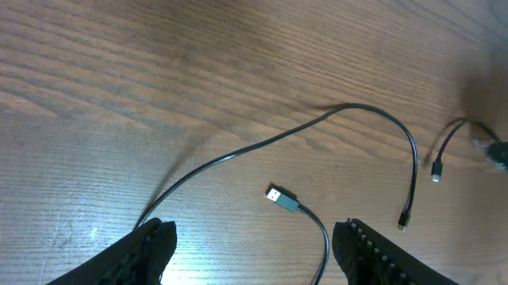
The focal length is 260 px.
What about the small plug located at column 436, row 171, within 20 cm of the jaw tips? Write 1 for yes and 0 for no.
0
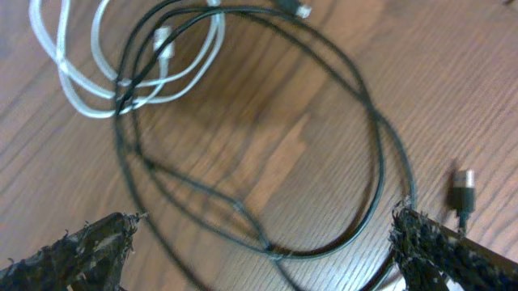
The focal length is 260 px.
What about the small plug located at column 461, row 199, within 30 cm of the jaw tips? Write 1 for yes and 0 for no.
1
